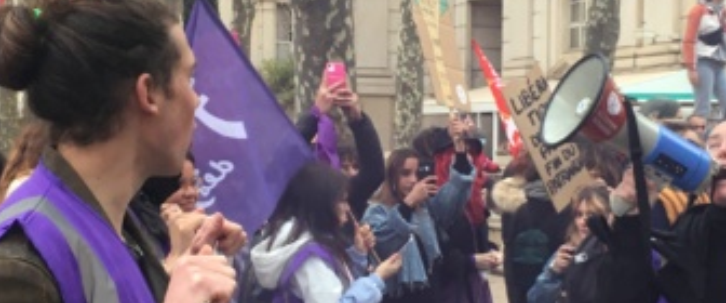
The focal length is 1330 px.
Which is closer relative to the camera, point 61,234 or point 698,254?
point 61,234

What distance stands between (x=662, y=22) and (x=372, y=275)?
78.7 ft

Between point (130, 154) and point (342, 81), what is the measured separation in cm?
438

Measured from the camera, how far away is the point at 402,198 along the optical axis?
293 inches

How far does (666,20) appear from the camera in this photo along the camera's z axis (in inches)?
1137

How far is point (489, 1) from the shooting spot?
3815 centimetres

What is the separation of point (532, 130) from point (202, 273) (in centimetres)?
558

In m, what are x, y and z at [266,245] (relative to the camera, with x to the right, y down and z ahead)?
(-0.44, 0.43, 6.07)

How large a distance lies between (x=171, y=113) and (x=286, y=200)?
11.5 ft

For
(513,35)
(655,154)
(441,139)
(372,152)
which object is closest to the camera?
(655,154)

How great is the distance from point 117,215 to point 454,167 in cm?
532

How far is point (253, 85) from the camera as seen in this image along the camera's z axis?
4.56m

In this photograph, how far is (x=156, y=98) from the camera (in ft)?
8.34

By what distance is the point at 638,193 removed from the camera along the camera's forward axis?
3871 mm

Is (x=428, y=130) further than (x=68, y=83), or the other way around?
(x=428, y=130)

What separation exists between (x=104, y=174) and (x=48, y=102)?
17 centimetres

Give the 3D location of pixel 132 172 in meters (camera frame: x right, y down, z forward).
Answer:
(-0.45, 0.04, 2.58)

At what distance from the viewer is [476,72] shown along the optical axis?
38854 millimetres

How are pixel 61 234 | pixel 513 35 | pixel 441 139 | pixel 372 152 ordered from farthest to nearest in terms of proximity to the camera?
pixel 513 35
pixel 441 139
pixel 372 152
pixel 61 234

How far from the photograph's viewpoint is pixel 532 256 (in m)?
7.64

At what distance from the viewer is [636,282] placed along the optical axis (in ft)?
13.3

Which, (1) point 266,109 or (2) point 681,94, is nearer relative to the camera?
(1) point 266,109

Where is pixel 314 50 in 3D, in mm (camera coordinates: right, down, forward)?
(-336, -694, 9171)
